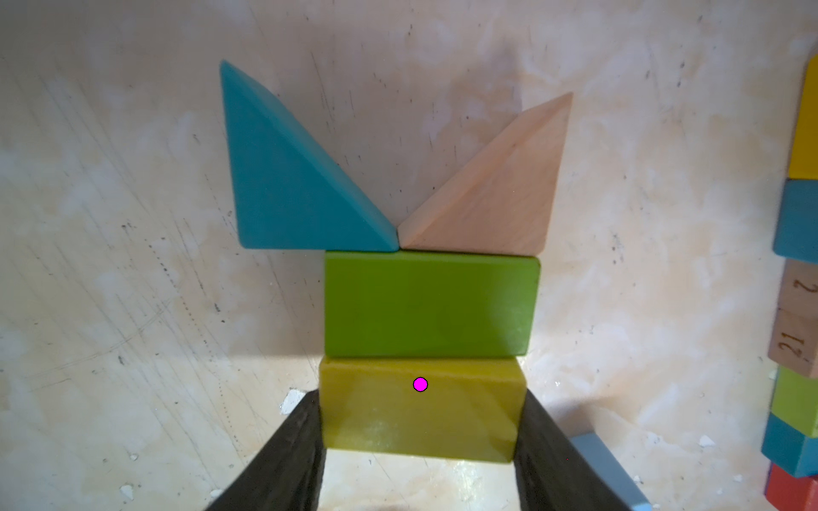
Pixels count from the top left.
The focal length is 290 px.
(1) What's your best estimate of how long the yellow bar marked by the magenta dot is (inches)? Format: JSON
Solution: {"estimate_in": 2.2}
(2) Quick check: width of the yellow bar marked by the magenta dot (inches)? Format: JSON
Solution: {"estimate_in": 1.1}
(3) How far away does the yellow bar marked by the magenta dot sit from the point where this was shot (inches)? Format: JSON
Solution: {"estimate_in": 3.1}
